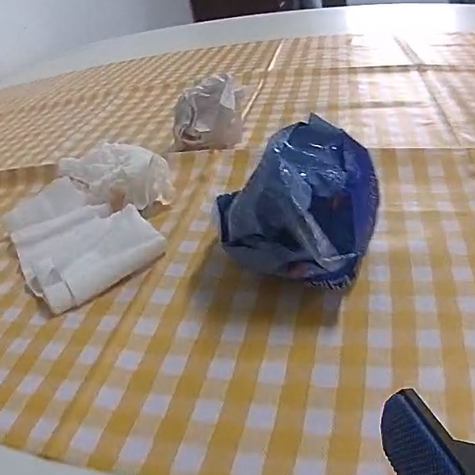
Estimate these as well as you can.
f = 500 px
Query: Is a grey paper ball in the frame? Reply YES or NO.
Result: YES.
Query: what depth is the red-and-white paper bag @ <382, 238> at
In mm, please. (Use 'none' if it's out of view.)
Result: none
Query: At which pixel can you see a crumpled blue plastic bag, and how far away, in mm? (Use 'none' if it's out of view.)
Result: <298, 216>, 203 mm
